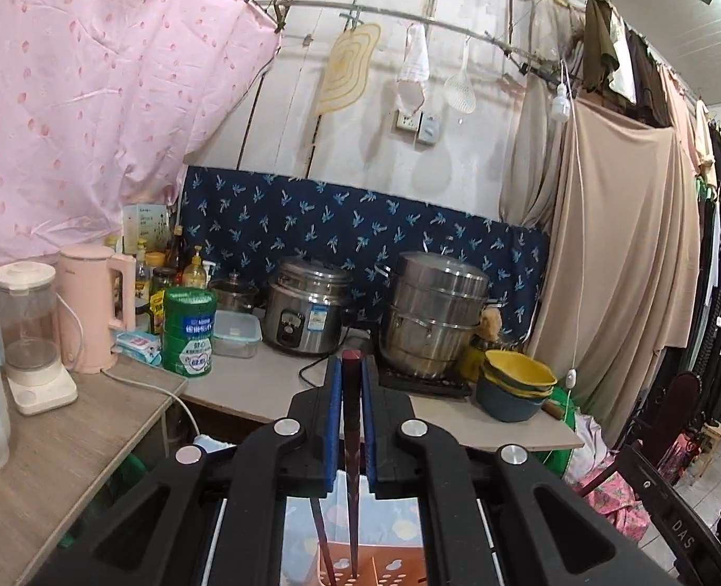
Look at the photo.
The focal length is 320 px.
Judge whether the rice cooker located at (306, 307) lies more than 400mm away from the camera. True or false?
True.
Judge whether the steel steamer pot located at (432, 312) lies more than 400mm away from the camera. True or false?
True.
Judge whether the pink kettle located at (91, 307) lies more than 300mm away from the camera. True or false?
True.
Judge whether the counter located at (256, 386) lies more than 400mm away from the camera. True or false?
True.
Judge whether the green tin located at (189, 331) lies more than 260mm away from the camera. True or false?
True.
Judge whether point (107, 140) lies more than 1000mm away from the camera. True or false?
False.
